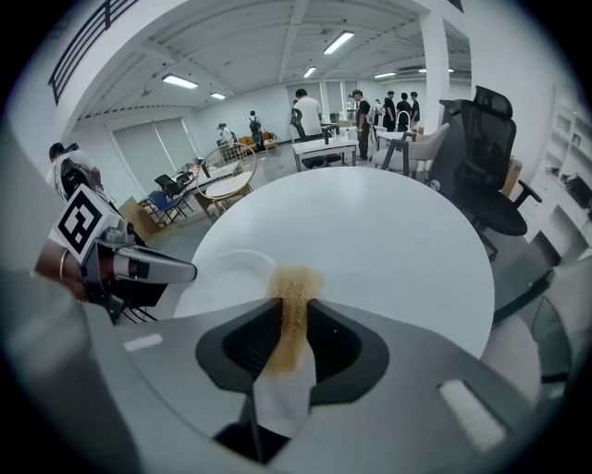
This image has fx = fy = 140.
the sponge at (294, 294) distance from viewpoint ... 102 mm
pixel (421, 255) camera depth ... 150 mm
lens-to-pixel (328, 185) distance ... 312 mm
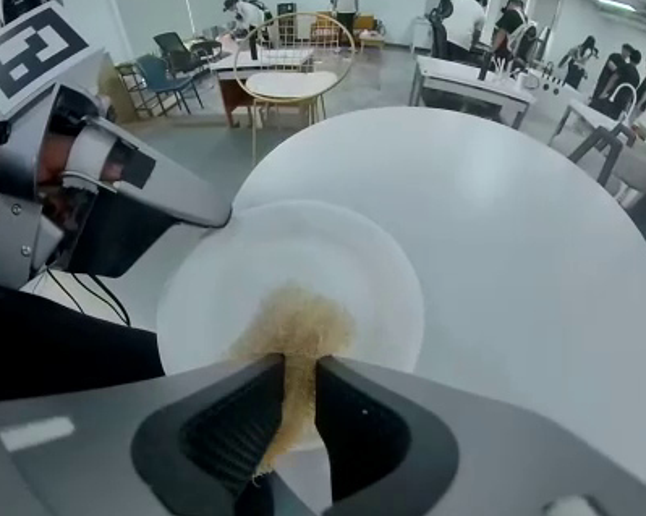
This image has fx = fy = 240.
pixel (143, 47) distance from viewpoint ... 2059 mm
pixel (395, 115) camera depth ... 307 mm
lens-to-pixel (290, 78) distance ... 955 mm
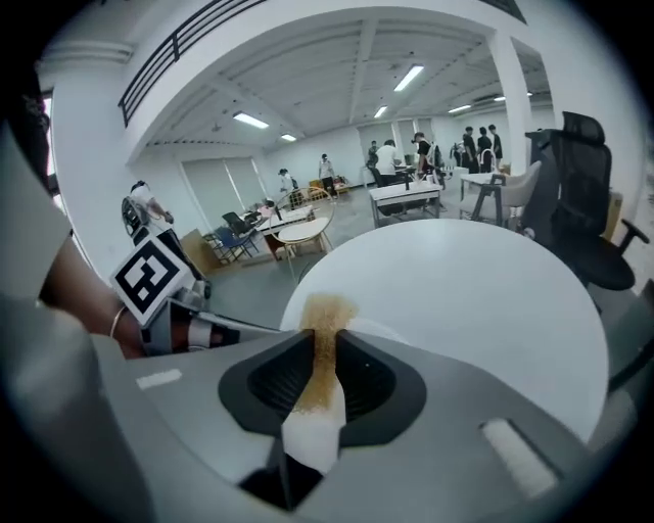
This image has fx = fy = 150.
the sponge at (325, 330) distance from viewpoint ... 101 mm
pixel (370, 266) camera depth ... 285 mm
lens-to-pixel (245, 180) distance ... 4365 mm
